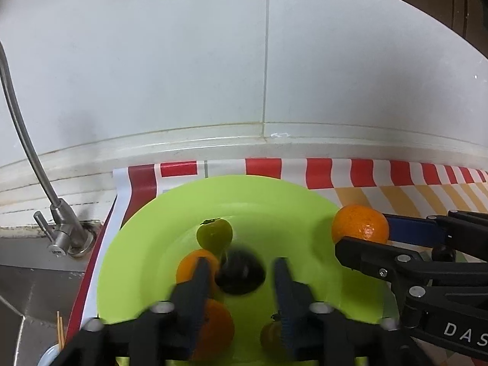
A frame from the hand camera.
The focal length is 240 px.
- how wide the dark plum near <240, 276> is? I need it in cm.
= 2.5
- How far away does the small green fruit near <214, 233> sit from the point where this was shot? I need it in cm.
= 17.9
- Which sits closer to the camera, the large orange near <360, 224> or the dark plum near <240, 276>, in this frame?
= dark plum
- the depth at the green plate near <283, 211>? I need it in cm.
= 21.7
